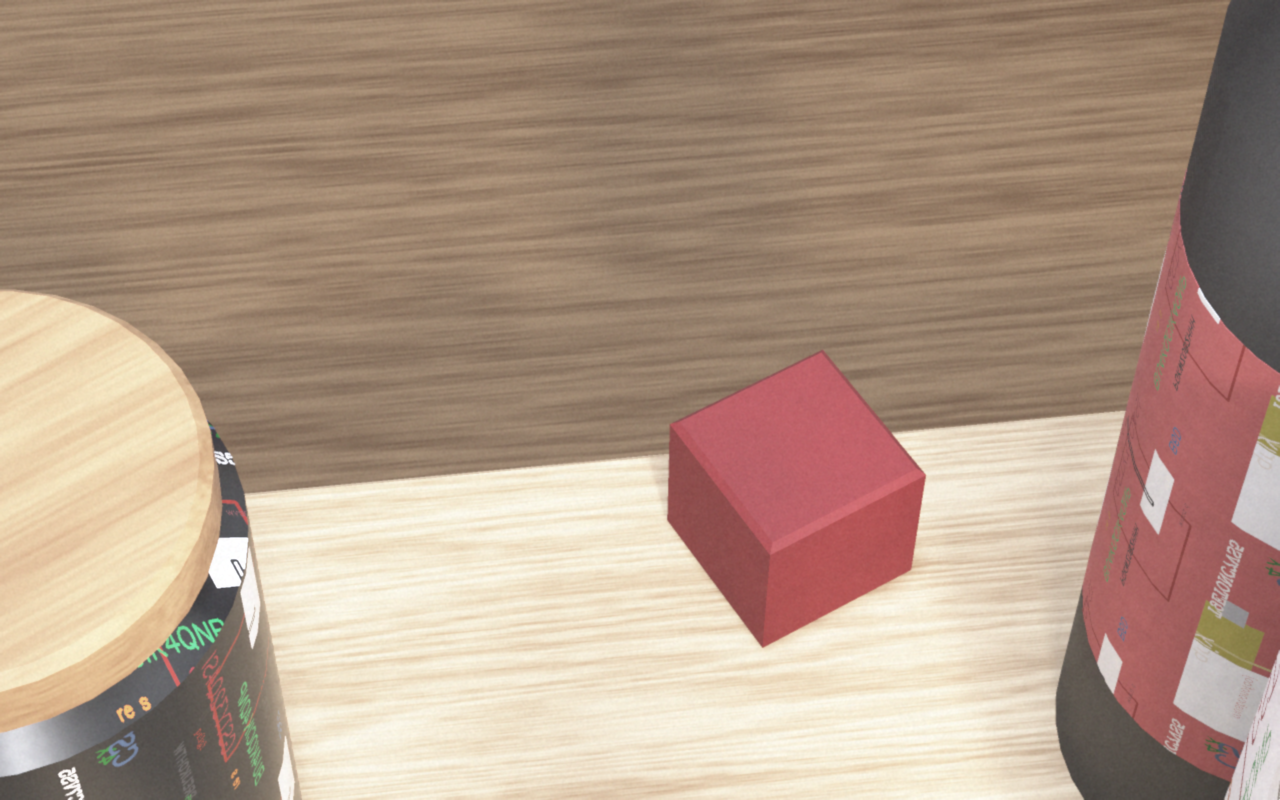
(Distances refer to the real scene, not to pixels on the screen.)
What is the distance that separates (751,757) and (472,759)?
55 millimetres

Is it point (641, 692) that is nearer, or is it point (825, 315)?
point (641, 692)

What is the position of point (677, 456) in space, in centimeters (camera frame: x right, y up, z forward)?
(0.8, -1.1, 54.5)

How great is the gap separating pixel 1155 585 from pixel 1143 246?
1.050m

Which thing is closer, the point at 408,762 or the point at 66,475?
the point at 66,475

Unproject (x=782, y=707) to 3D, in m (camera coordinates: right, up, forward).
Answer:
(0.029, -0.062, 0.543)

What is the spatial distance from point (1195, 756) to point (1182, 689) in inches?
0.71

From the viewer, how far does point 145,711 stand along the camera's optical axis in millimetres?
418

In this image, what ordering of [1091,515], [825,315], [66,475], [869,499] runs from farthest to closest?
1. [825,315]
2. [1091,515]
3. [869,499]
4. [66,475]

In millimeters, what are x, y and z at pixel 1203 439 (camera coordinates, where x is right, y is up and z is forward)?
(90, -6, 430)

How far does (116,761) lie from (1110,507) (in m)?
0.179

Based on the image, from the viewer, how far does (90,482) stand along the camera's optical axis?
42.0 cm

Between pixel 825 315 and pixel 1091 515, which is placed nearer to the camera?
pixel 1091 515

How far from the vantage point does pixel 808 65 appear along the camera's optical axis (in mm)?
1573

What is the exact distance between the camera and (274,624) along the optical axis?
0.554 m

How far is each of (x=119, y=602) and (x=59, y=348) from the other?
51mm

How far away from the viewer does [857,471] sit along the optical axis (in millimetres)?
533

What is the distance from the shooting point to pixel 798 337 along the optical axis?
1.451 metres

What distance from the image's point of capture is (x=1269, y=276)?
0.394 m

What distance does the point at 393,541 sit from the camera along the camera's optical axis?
56.6 cm

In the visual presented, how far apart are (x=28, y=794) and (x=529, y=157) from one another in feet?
3.705

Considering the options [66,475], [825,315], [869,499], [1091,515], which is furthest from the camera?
[825,315]

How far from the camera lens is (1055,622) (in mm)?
555
